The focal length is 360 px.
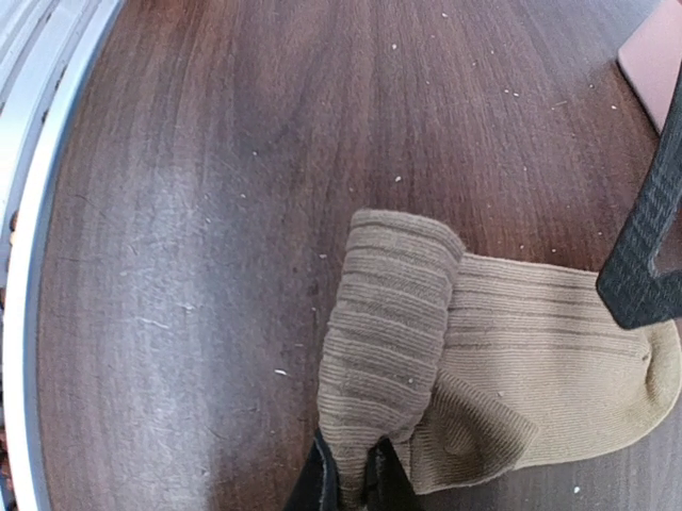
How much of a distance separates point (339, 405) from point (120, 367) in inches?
2.72

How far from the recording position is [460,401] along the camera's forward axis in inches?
3.91

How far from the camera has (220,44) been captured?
129 millimetres

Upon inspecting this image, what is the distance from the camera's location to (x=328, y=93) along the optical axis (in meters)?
0.131

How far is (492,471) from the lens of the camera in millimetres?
93

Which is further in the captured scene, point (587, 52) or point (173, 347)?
point (587, 52)

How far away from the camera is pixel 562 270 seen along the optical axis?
0.123 metres

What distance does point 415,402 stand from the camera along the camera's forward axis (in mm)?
78

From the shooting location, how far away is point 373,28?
14.7 cm

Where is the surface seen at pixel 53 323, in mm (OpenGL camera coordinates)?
(-95, -23, -89)

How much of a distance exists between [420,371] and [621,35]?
0.361 m

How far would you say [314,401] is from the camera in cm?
10.1

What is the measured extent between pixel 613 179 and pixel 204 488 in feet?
0.746

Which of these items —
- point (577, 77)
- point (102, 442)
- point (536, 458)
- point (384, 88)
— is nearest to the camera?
point (102, 442)

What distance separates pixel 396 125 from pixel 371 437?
0.109m

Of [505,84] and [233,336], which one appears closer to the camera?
[233,336]

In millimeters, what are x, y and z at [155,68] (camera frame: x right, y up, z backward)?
(-78, 75, -120)
